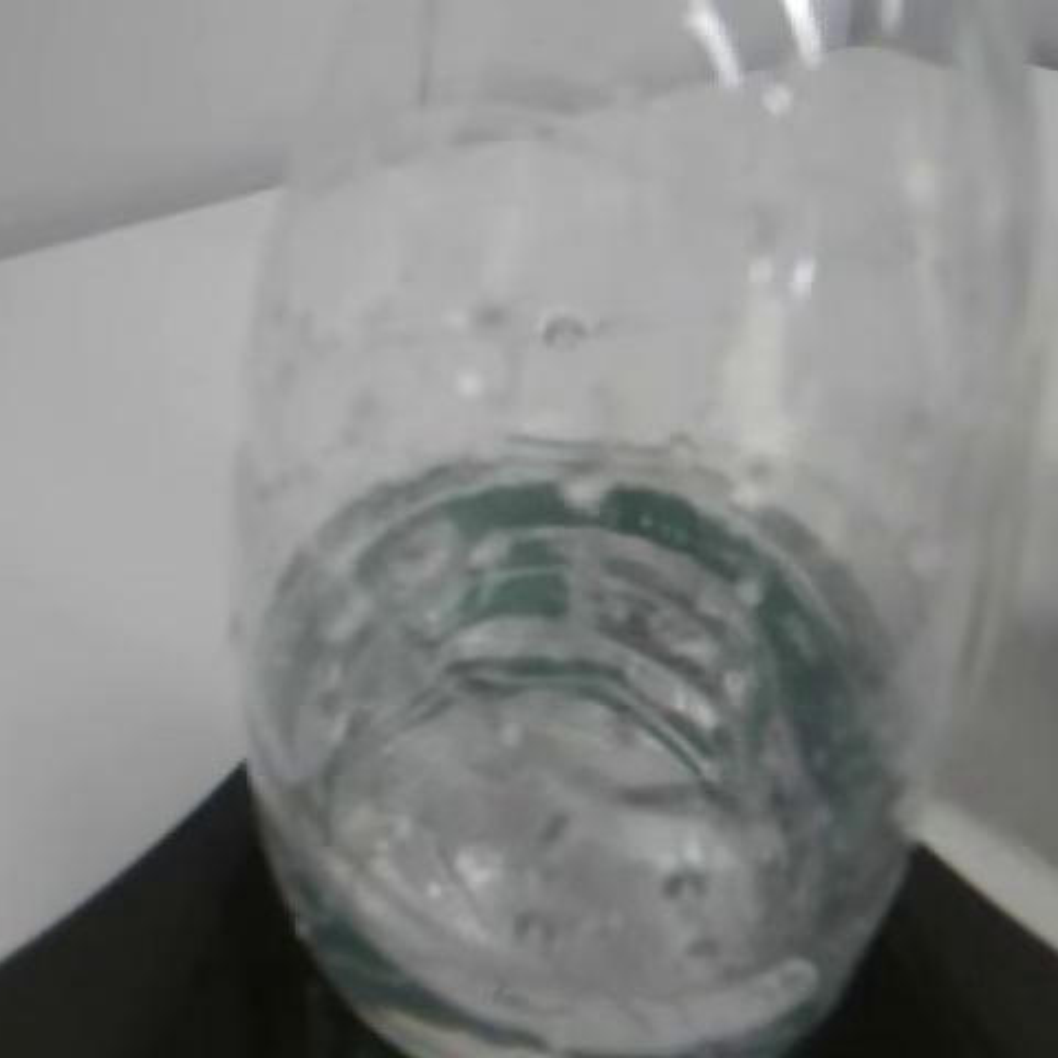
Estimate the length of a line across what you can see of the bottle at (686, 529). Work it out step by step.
Real span ~ 19.3 cm
Edges: (236, 529), (1017, 529)
Span in pixels = 1017 - 236 = 781 px
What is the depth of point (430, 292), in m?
0.35
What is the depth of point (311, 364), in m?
0.31
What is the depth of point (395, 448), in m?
0.28
